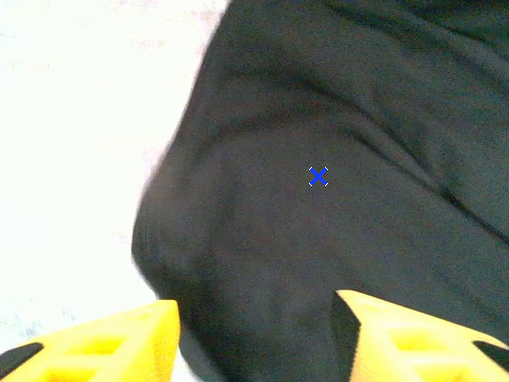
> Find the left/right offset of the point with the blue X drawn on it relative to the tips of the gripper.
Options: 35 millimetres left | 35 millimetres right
35 millimetres right
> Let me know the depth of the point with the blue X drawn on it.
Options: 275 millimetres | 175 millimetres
175 millimetres
